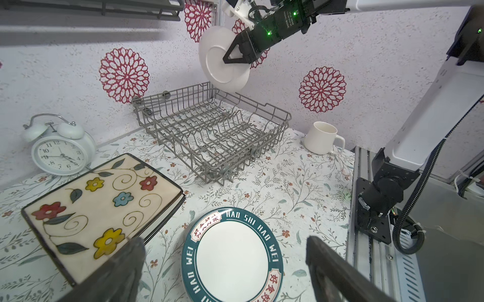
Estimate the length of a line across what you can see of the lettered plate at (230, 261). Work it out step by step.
Actual size ~ 18.5 cm
Edge pixels: (181, 254), (281, 254)
Size in pixels = 281 - 181 = 100 px
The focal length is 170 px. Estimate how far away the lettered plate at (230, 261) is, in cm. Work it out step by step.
Distance = focal length * actual size / size in pixels = 170 * 18.5 / 100 = 31.4 cm
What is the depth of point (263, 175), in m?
0.517
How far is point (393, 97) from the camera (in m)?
0.586
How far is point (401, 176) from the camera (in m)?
0.364
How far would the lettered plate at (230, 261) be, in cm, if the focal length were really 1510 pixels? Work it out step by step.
Distance = focal length * actual size / size in pixels = 1510 * 18.5 / 100 = 279.4 cm
